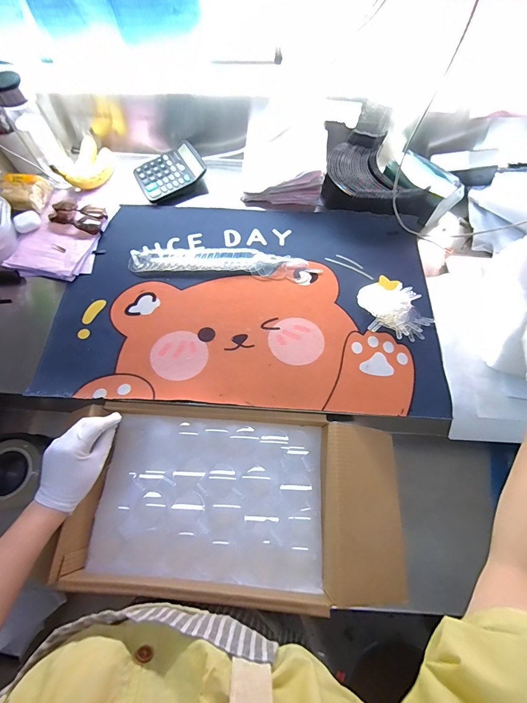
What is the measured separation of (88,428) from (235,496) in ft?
0.840

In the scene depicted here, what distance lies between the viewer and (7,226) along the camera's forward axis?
1.924ft

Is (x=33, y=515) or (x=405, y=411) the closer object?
(x=33, y=515)

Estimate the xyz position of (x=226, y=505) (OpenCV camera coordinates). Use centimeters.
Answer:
(-6.2, 25.6, 52.0)

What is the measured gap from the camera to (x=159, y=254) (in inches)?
24.66

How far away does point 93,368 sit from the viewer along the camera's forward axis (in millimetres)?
526

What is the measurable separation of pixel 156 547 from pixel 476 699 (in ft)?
1.440

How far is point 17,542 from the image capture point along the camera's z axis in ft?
1.239

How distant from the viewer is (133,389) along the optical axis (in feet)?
1.689

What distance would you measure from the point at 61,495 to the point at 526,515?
21.29 inches

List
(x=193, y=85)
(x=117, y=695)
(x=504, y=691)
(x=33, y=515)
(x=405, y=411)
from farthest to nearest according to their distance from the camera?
1. (x=193, y=85)
2. (x=405, y=411)
3. (x=33, y=515)
4. (x=117, y=695)
5. (x=504, y=691)

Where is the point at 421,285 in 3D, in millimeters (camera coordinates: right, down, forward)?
(304, -128, 603)

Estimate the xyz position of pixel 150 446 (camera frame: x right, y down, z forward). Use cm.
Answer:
(-20.0, 16.9, 55.4)

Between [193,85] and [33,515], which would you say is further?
[193,85]

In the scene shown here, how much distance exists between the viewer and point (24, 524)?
0.393 m

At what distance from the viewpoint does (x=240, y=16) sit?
53.5cm

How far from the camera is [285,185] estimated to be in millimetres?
652

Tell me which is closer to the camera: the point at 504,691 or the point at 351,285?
the point at 504,691

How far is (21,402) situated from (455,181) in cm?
103.0

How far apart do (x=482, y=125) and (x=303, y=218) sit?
45.1 centimetres

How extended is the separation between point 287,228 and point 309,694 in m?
0.662

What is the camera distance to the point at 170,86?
2.079ft

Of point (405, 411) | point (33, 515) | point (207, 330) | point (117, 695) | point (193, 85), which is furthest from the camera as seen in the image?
point (193, 85)
